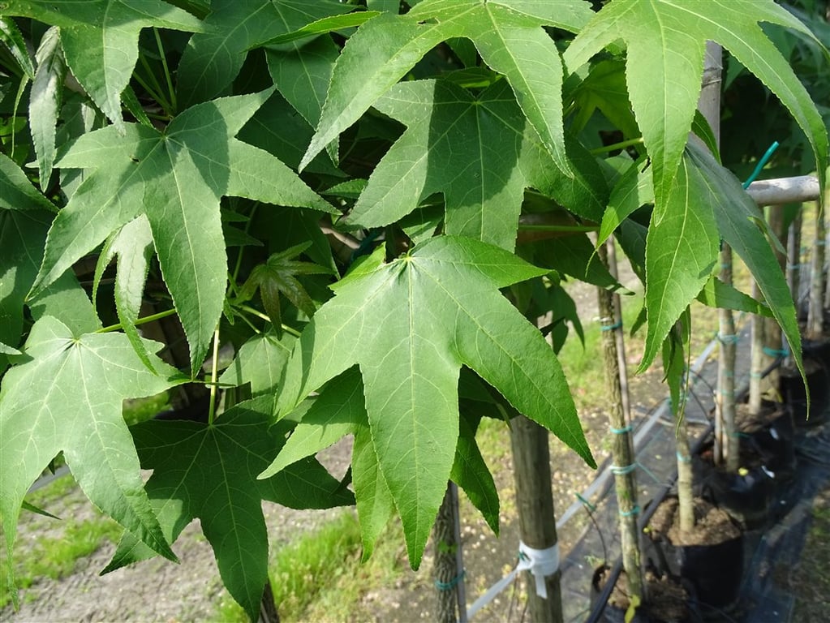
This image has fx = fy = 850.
Tell me the distance between the camera and the tree trunk at <621, 433>.
Options: 196.3 centimeters | 130.9 centimeters
Answer: 196.3 centimeters
In the actual world, the black plastic pot at <701, 564> is how far from the tree trunk at <621, 433>?
Options: 30.7 centimeters | 181.0 centimeters | 55.5 centimeters | 100.2 centimeters
Answer: 55.5 centimeters
Could you tell me how far apart the spot at <666, 44> and the spot at <5, 469> really are?
Options: 42.6 centimeters | 85.1 centimeters | 169.8 centimeters | 339.0 centimeters
Answer: 85.1 centimeters
Say which is more distant from the camera: the black plastic pot at <701, 564> or the spot at <484, 349>.
Options: the black plastic pot at <701, 564> | the spot at <484, 349>
Answer: the black plastic pot at <701, 564>
How far from the camera would you say the spot at <666, 44> is?
Options: 131.2 centimeters | 88.1 centimeters
Answer: 88.1 centimeters
Give me the depth of the spot at <5, 469>.
Options: 137.3 centimeters | 94.7 centimeters
Answer: 94.7 centimeters
Estimate depth: the spot at <199, 174>.
Options: 93.0 centimeters | 44.9 centimeters
Answer: 93.0 centimeters
